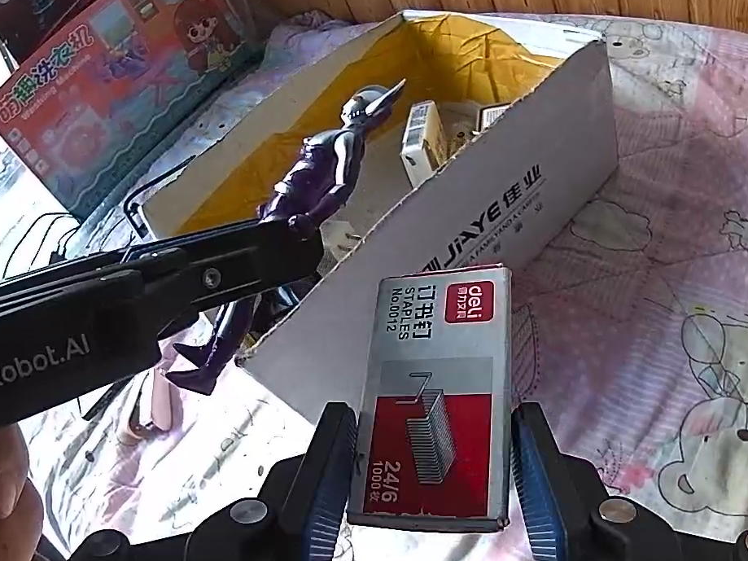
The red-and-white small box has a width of 1.4in.
